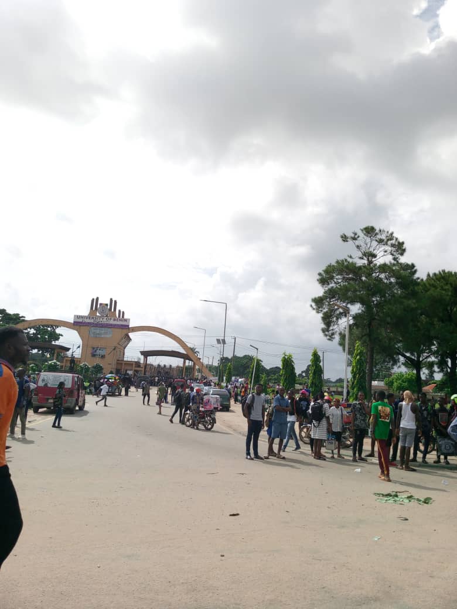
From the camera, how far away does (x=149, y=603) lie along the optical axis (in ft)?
12.5

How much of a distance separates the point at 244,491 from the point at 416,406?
220 inches

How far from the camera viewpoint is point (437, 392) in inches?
1703

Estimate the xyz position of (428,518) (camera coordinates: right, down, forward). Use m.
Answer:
(2.82, 3.02, 6.91)

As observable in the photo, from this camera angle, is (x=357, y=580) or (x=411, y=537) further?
(x=411, y=537)

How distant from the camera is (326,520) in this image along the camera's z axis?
6457 millimetres

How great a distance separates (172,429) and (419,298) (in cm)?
1703

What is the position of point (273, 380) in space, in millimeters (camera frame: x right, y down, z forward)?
(6914, 11795, 75750)

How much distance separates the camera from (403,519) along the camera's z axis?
266 inches

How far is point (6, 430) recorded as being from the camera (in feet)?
10.8

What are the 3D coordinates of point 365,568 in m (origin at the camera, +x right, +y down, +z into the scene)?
(1.32, 2.55, 4.73)

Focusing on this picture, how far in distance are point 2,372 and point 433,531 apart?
18.4ft

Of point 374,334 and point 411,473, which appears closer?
point 411,473

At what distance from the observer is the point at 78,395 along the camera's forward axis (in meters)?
24.5

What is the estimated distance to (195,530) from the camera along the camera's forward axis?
5.77m

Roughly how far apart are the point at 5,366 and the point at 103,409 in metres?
25.8

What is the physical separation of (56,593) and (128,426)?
1570 centimetres

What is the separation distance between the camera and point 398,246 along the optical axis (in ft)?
93.5

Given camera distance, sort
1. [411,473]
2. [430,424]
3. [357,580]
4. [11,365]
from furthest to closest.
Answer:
[430,424]
[411,473]
[357,580]
[11,365]

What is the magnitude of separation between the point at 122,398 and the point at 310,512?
37363 mm

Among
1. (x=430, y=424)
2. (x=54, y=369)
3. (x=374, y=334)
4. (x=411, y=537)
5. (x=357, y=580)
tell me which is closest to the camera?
(x=357, y=580)

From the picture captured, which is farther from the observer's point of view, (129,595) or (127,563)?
(127,563)

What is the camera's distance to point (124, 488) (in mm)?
7910
